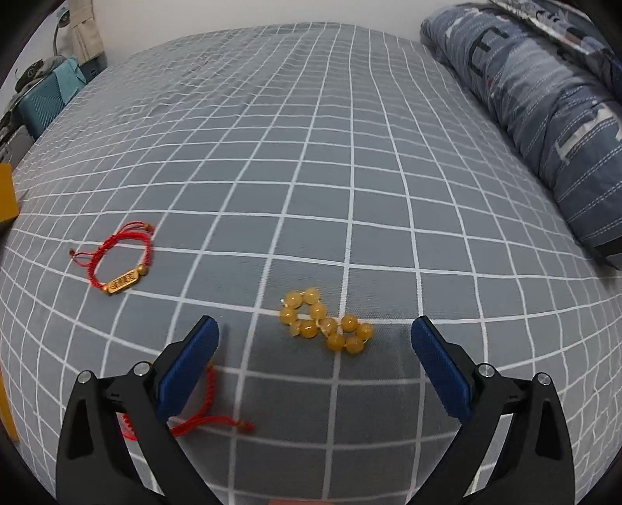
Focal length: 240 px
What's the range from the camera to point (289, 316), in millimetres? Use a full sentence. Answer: Point (289, 316) sits 130 mm from the camera.
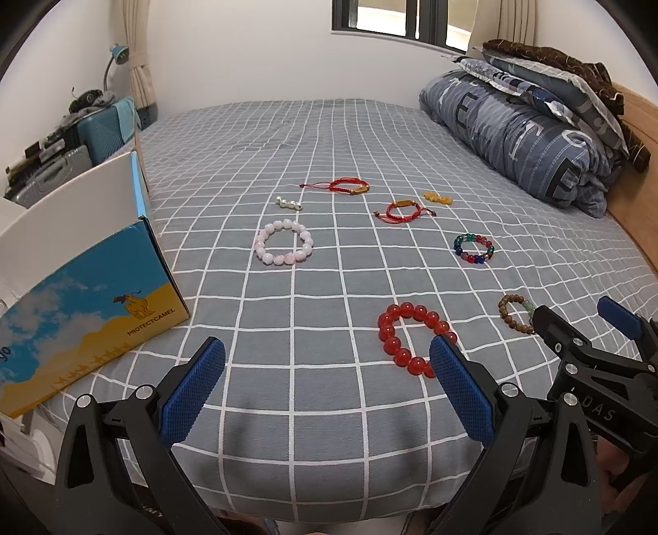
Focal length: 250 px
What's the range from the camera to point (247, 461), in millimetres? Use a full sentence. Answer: Point (247, 461) sits 127 mm from the camera.
